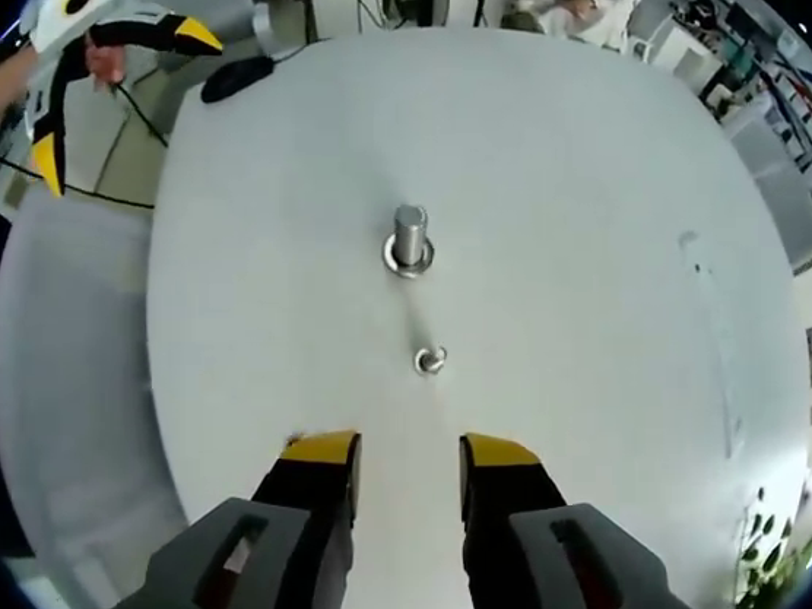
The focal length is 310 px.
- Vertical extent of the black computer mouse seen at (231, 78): 3.1 cm.
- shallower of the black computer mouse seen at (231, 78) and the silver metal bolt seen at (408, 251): The silver metal bolt.
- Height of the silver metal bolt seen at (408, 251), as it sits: 6.7 cm.
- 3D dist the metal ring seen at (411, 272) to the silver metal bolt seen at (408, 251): 2.0 cm.
